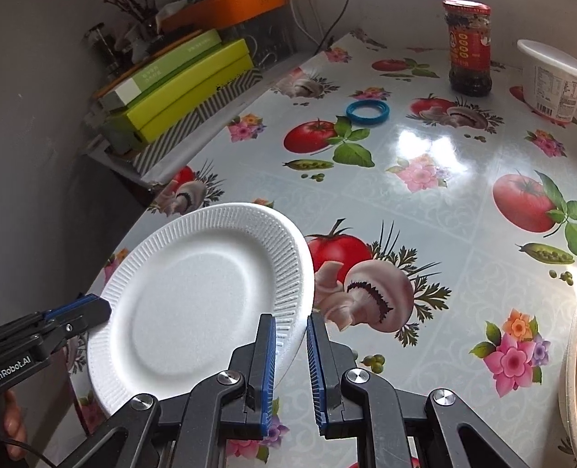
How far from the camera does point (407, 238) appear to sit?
202 mm

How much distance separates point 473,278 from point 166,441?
19.8 centimetres

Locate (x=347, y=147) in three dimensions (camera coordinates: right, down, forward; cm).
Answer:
(6.4, -9.5, 29.0)

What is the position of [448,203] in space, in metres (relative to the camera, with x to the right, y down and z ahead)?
(0.134, -0.027, 0.208)

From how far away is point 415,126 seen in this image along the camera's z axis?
0.921 ft

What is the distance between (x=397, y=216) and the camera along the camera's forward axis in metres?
0.217

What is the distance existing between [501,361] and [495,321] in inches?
1.11

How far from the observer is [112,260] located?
0.306 m

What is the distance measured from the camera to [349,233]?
0.222 meters

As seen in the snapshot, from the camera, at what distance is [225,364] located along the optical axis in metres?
0.133

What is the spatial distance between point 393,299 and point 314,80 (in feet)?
1.276

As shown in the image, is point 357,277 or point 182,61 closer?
point 357,277

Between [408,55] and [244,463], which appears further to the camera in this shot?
[408,55]

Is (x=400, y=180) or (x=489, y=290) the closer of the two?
(x=489, y=290)

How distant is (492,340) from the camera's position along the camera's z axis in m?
0.135

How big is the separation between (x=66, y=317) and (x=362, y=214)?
0.242 m

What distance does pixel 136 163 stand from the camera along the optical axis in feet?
1.337
